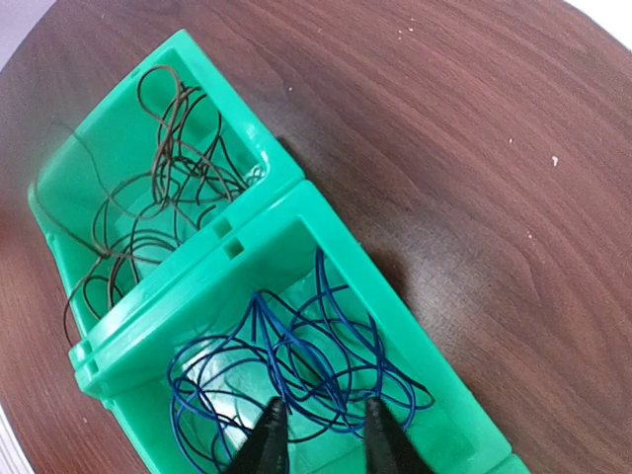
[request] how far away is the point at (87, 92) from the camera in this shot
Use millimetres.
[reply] Approx. 274 mm.
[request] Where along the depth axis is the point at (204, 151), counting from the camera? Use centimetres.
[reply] Approx. 21.6 cm.
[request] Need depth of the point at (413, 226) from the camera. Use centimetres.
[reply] Approx. 18.3 cm.
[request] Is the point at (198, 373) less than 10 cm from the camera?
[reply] No.
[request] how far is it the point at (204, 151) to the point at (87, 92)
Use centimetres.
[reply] Approx. 20.2 cm.
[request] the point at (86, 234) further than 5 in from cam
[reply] Yes.
